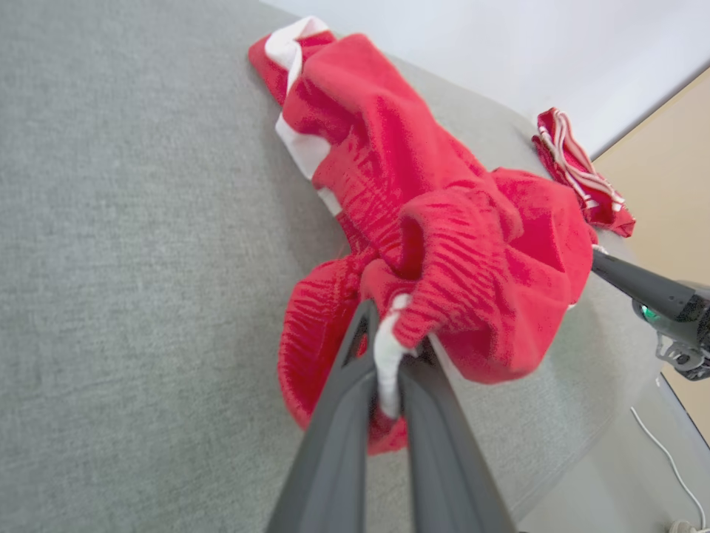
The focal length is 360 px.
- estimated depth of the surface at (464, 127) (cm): 37.1
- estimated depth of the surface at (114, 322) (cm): 12.4
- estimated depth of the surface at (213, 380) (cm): 13.1
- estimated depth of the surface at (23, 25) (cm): 16.4
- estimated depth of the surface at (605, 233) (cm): 47.3
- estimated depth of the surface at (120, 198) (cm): 14.3
